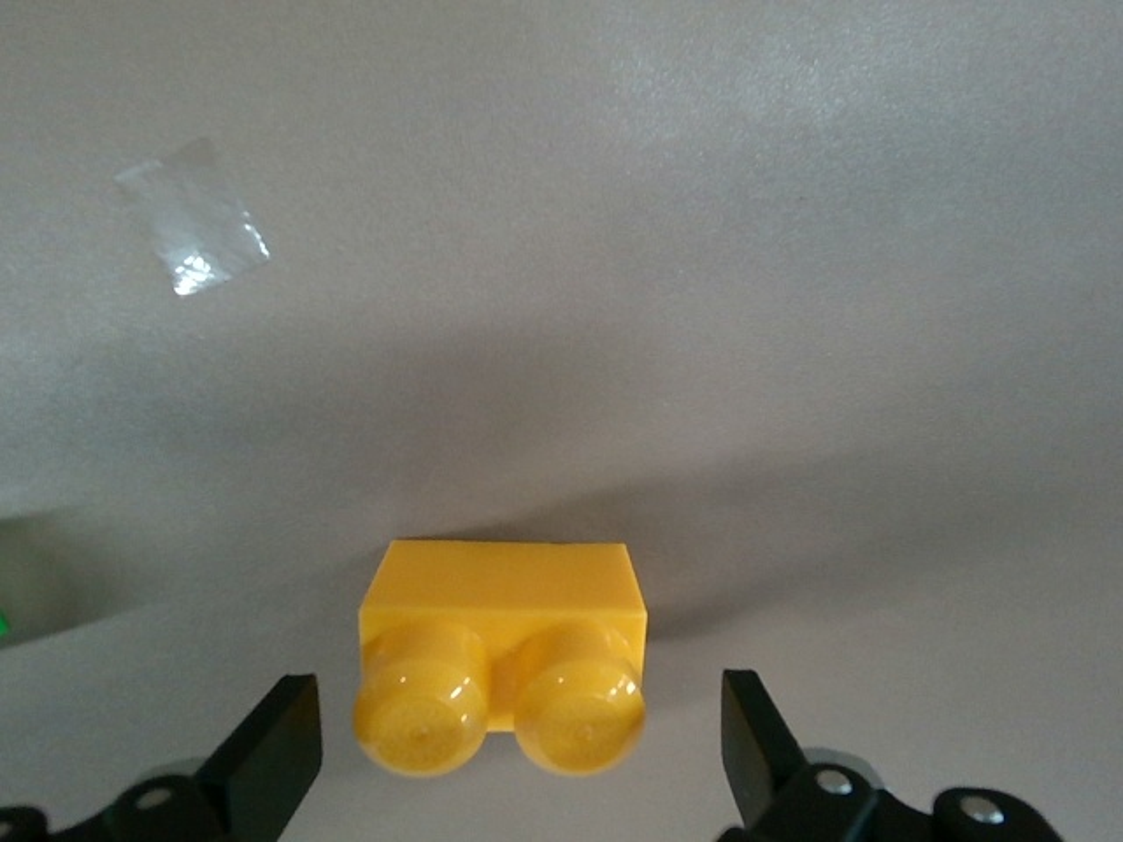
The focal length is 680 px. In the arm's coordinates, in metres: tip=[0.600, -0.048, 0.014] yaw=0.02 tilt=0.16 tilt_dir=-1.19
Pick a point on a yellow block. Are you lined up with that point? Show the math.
Yellow block: pixel (485, 635)
Going straight down, the gripper lands at: (524, 685)
Error right in the image ≈ -0.008 m
Error up in the image ≈ 0.021 m
Image right, in the arm's axes = (cos(yaw), sin(yaw)) = (cos(0.02), sin(0.02)) = (1.000, 0.020)
Image up, in the arm's axes = (-sin(yaw), cos(yaw)) = (-0.020, 1.000)
Move = error right × image right + error up × image up = -0.008 × (1.000, 0.020) + 0.021 × (-0.020, 1.000) = (-0.008, 0.021) m
New position = tip + move = (0.600, -0.048) + (-0.008, 0.021) = (0.592, -0.027) m
Length of the move = √((-0.008)² + 0.021²) = 0.022 m
Lined up (within 0.02 m)? 0.022 ≥ 0.02, so no
